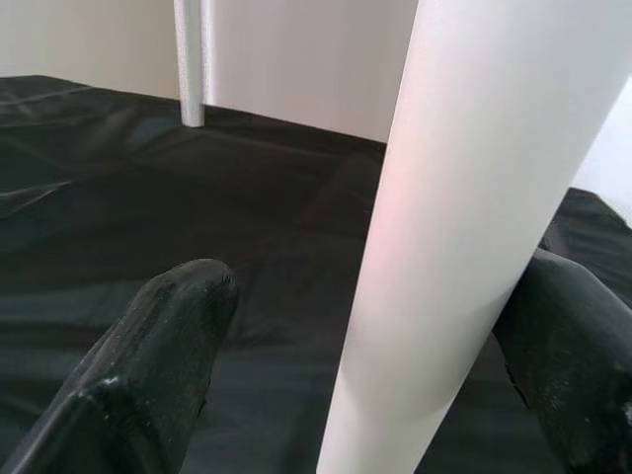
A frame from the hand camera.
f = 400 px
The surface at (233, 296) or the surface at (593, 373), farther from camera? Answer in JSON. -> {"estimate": "surface at (233, 296)"}
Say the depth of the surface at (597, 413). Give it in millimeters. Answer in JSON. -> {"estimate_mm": 60}
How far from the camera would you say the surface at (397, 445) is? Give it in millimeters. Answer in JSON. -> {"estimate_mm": 98}
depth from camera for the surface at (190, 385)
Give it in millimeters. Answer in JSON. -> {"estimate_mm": 72}
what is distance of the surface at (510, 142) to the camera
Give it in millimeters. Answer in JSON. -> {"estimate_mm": 61}
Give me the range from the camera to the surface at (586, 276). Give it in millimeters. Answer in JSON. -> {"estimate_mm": 73}
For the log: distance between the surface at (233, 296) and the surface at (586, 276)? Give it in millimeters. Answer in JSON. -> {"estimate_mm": 73}
